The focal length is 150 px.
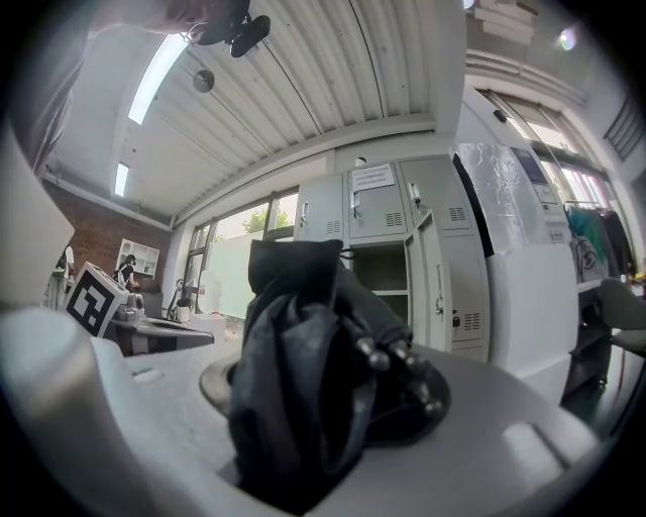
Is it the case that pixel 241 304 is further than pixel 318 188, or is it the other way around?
pixel 241 304

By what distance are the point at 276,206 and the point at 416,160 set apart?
1900mm

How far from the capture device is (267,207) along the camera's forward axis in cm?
210.1

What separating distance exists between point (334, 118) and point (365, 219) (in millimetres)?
1586

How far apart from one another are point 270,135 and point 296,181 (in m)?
0.712

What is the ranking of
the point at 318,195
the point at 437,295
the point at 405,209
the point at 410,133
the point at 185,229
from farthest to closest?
the point at 185,229, the point at 410,133, the point at 318,195, the point at 405,209, the point at 437,295

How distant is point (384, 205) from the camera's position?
684 mm

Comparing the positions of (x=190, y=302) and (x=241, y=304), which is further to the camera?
(x=190, y=302)

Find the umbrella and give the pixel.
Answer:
[299,364]

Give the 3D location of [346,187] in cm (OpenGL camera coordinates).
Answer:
(12.7, 38.8, -79.6)

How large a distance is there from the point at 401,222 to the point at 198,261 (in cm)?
381.4

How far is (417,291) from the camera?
0.498 m

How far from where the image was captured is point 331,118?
1400 mm

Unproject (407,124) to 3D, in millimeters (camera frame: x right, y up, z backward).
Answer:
(881, 1401, -1183)

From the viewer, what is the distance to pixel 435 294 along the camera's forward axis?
0.370 metres

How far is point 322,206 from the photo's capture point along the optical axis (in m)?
0.824

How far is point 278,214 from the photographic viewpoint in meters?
2.093

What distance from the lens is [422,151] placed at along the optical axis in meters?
1.164
